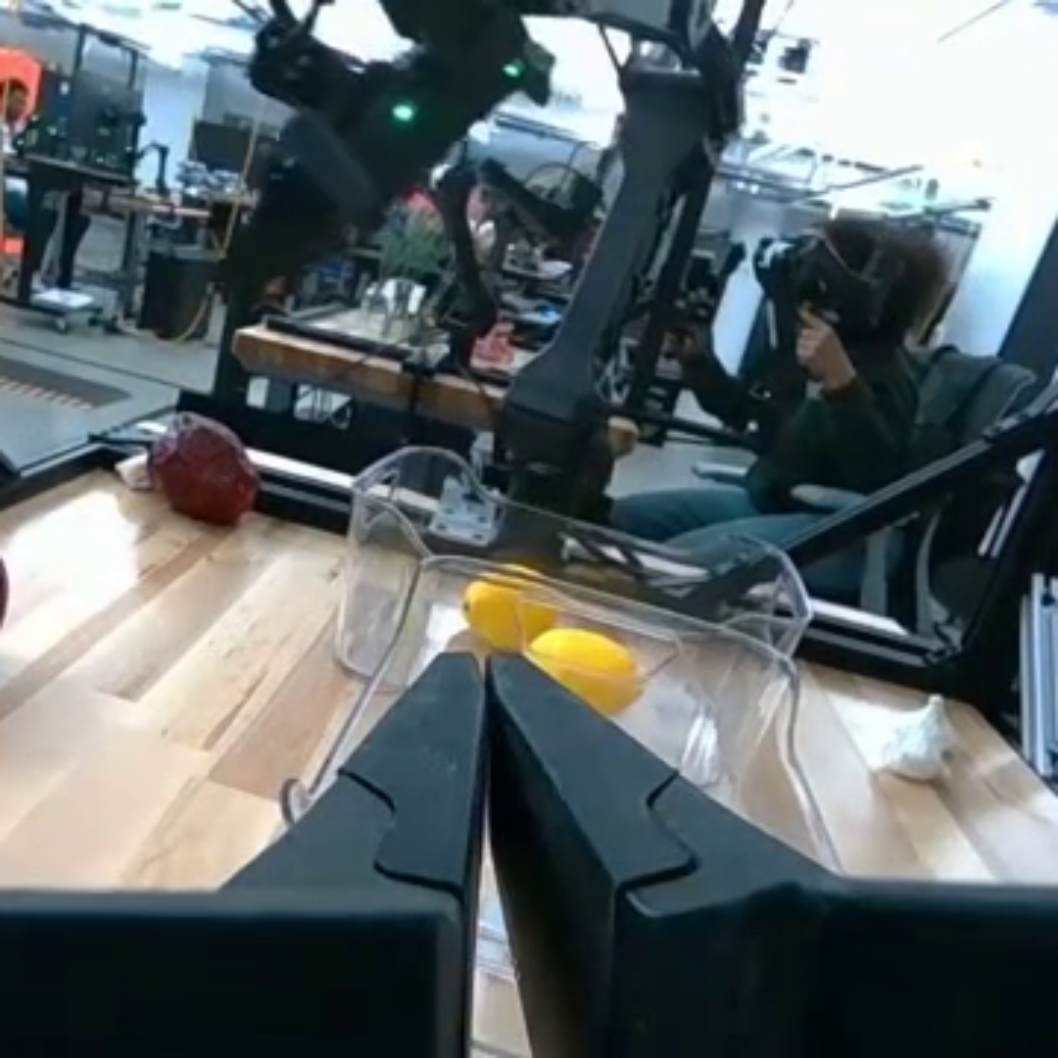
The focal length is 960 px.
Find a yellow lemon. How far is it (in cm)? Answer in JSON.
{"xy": [577, 656], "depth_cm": 54.4}
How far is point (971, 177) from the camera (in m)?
4.225
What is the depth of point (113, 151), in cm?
463.3
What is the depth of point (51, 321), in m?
5.255
